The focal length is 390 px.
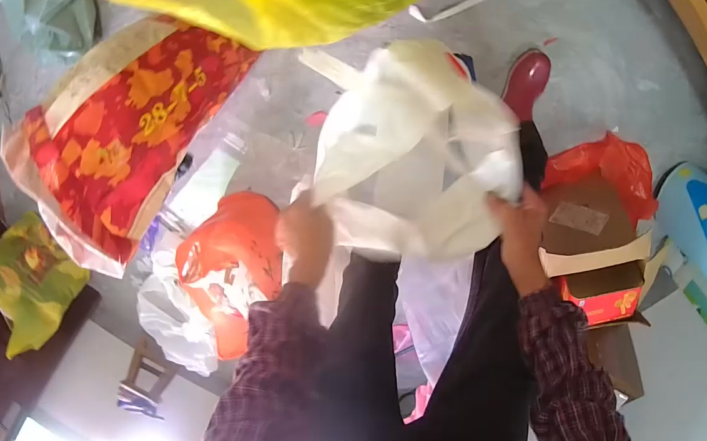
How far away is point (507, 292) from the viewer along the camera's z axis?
50.3cm

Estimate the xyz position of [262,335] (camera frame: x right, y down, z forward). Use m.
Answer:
(-0.101, 0.129, 0.410)

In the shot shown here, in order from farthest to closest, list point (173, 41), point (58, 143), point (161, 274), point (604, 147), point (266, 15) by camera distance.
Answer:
point (161, 274), point (604, 147), point (173, 41), point (58, 143), point (266, 15)

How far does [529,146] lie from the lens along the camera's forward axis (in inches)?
25.16

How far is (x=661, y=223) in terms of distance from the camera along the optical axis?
83.0 cm

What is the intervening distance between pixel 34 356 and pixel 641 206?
92.48 inches

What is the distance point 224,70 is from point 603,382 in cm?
80.7

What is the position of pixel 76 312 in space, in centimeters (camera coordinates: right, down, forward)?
(-130.9, 45.4, 145.3)

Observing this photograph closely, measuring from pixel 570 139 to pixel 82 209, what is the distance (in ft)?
3.265

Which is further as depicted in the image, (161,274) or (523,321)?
(161,274)

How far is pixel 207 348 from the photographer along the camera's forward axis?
1337mm

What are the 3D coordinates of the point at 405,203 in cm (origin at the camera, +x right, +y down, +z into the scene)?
(7.2, -2.3, 53.0)

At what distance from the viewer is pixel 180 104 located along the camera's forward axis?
618 mm

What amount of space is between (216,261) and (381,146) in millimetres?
578

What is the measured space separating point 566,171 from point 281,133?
0.705 metres

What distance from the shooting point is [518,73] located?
710mm

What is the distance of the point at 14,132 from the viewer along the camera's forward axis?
1.335ft

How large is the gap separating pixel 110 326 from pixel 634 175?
2345mm

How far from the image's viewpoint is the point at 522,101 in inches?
27.36

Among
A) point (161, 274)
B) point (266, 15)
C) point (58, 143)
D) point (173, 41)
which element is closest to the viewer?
point (266, 15)

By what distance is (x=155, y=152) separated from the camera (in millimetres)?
620

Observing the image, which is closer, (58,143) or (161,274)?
(58,143)

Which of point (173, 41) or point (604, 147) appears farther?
point (604, 147)
